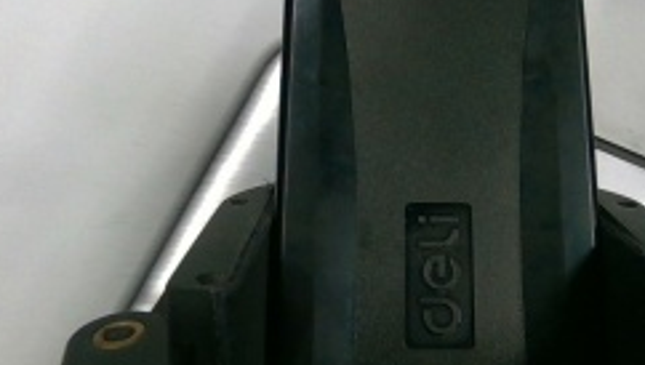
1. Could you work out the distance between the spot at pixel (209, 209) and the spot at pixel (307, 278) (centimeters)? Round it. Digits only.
8
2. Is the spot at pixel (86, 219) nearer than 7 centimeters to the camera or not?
no
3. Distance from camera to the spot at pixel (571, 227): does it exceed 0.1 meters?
no
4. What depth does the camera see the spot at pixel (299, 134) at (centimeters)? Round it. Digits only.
8
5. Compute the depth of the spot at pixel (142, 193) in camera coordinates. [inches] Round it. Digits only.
6
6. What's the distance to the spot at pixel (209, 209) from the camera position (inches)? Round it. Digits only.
6
